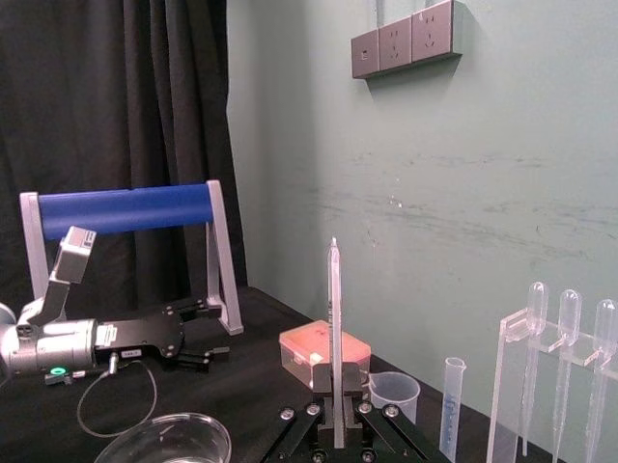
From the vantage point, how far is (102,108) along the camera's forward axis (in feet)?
3.636

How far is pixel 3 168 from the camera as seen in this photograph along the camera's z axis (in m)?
1.086

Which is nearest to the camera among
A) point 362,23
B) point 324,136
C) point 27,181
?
point 362,23

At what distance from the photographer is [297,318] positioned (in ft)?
2.448

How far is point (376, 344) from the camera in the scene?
1010 millimetres

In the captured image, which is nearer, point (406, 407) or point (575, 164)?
point (406, 407)

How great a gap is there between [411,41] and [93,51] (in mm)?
915

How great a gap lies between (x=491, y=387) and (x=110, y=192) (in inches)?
30.85

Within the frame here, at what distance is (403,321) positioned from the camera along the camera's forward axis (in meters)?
0.913

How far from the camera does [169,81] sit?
994 millimetres

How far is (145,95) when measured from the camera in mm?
1055

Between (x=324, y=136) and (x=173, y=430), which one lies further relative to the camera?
(x=324, y=136)

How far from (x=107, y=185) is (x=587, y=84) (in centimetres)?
118.0

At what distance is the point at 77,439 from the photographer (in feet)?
1.469

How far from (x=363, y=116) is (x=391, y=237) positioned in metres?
0.297

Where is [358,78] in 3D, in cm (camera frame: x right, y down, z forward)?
(10.4, -36.3, 86.3)

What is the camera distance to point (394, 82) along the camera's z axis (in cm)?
81.7

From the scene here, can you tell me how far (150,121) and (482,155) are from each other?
87.7 cm

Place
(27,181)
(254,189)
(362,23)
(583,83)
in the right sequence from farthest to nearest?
1. (254,189)
2. (27,181)
3. (362,23)
4. (583,83)

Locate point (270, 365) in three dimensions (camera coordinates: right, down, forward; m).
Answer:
(-0.065, 0.199, 0.592)

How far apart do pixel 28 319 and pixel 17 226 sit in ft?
3.137

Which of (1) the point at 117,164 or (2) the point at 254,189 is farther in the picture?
(2) the point at 254,189

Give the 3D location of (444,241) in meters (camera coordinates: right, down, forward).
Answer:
(0.270, 0.008, 0.777)
